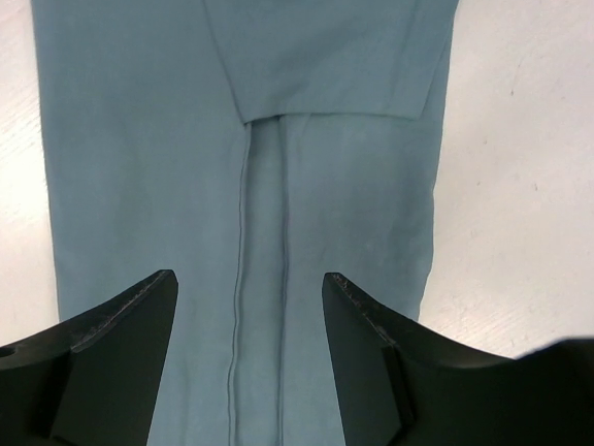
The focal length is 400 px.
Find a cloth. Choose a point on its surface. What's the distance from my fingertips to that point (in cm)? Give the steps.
Where the fingertips would meet: at (249, 280), depth ≈ 14.9 cm
Cloth: at (243, 130), depth ≈ 25.4 cm
Forward = object depth - fingertip depth = 25.4 - 14.9 = 10.5 cm
Right of the fingertips ≈ -0.7 cm
Down from the fingertips ≈ -8.2 cm
Straight-line distance = sqrt(forward^2 + right^2 + down^2) = sqrt(10.5^2 + (-0.7)^2 + (-8.2)^2) = 13.3 cm
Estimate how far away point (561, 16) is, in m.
0.26
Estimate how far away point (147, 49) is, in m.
0.24
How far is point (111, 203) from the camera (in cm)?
25.9
